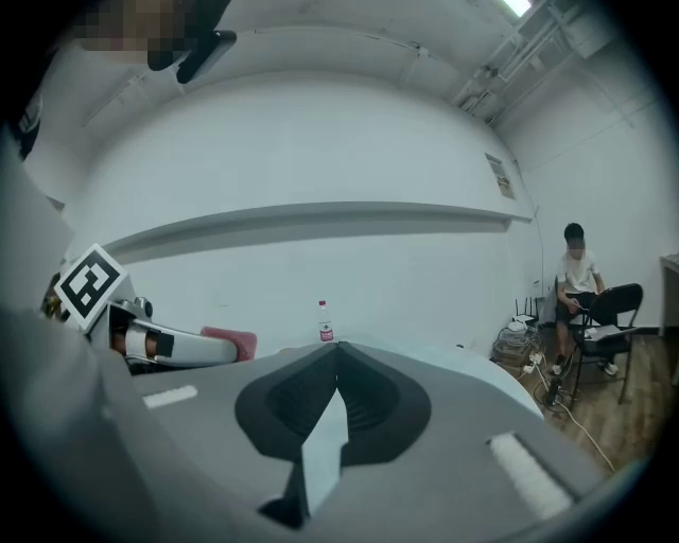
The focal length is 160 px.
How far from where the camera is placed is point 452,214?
113.9 cm

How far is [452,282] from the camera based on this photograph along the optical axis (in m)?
1.083

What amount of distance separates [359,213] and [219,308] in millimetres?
1082

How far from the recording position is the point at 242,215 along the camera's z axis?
825mm

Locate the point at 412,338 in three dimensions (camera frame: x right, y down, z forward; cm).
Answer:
(49.5, 49.0, 99.2)

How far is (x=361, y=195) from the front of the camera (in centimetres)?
86.5

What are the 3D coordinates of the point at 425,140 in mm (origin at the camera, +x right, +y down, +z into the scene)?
(701, -1040, 1010)

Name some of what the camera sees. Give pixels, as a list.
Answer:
- person [577, 282]

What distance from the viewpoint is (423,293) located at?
40.81 inches

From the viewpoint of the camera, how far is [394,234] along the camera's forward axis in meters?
1.047

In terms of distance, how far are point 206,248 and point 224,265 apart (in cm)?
18.4

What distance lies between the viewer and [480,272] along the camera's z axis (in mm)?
1140

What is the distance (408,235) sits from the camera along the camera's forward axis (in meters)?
1.063

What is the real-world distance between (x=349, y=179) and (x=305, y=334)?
95.1 centimetres

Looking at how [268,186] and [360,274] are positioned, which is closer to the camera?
[268,186]

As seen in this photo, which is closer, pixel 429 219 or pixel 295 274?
pixel 295 274

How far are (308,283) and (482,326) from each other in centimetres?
152.4

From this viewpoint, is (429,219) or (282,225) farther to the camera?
(429,219)
